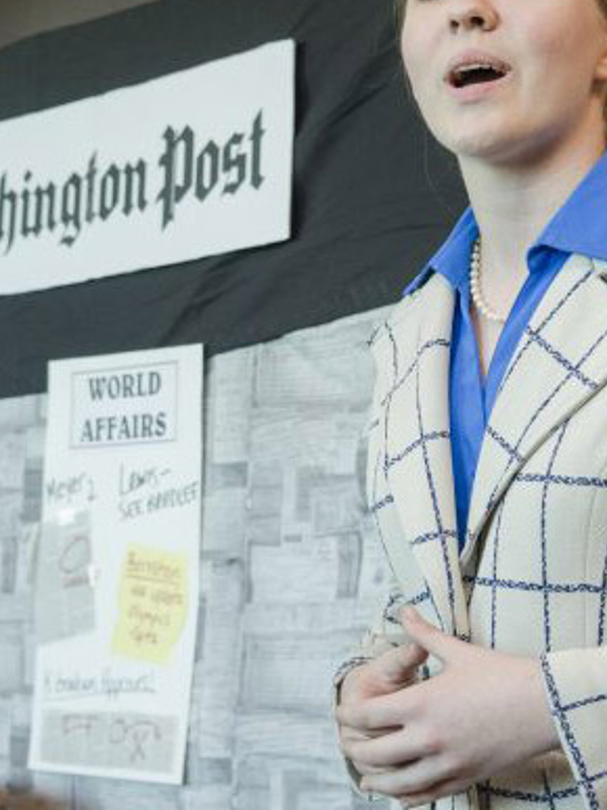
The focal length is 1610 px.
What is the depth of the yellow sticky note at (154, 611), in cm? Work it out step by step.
Edge pixels: (161, 550), (142, 661)
Real size: about 16.0 cm
Size in pixels = sqrt((161 - 142)^2 + (661 - 550)^2) = 113 px
Distance from the camera = focal length * real size / size in pixels = 1610 * 16.0 / 113 = 228.0 cm
